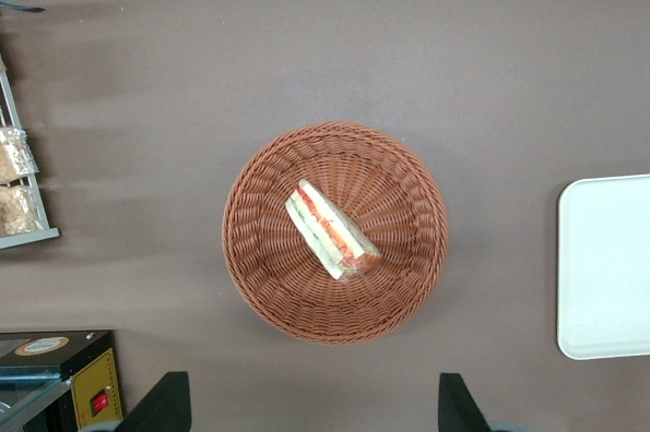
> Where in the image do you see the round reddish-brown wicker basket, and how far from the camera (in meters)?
(x=247, y=261), 0.58 meters
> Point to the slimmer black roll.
There isn't a slimmer black roll in this view.
